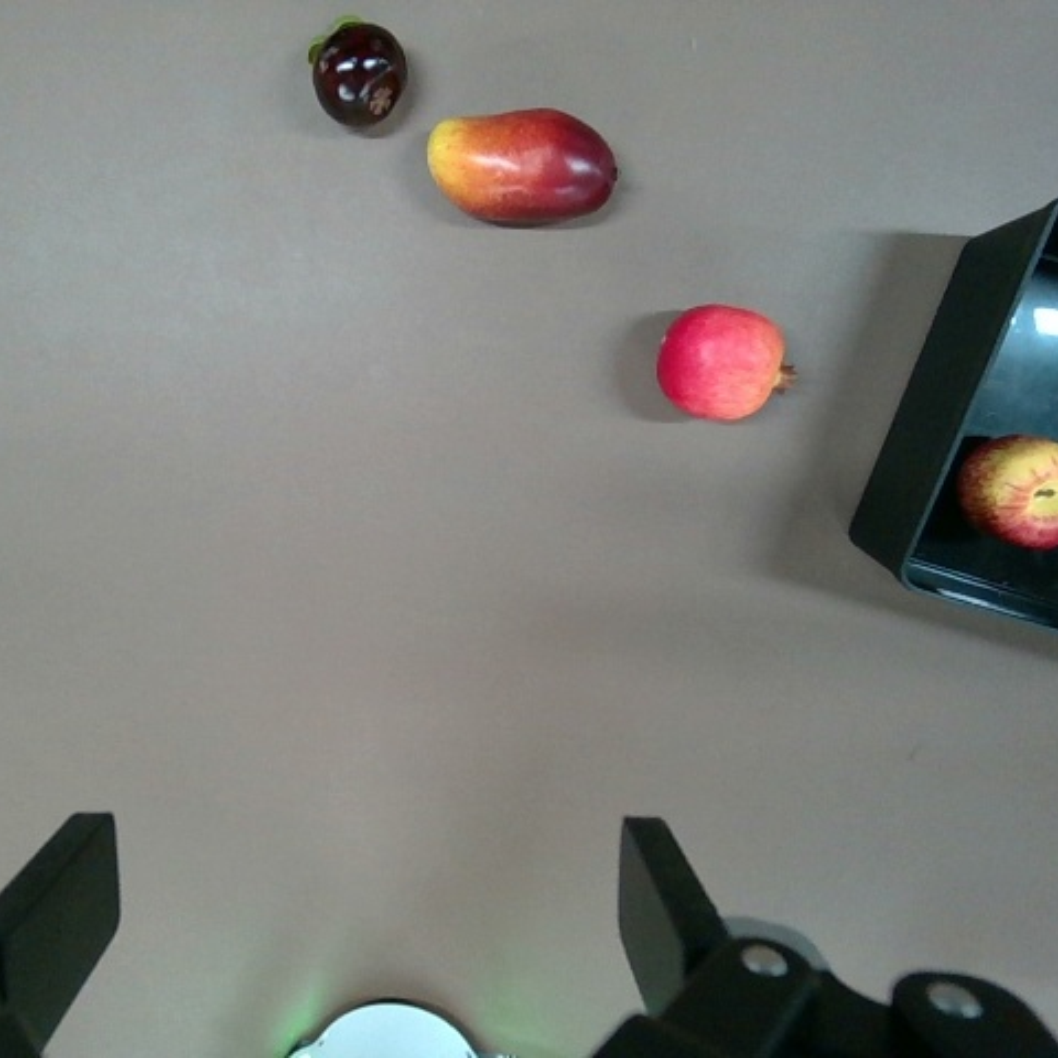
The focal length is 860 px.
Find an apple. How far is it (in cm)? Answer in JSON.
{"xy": [1028, 490], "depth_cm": 54.1}
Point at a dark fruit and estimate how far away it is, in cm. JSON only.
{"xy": [358, 60], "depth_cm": 52.6}
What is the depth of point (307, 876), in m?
0.704
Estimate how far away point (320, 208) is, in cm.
59.2
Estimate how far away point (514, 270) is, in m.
0.592
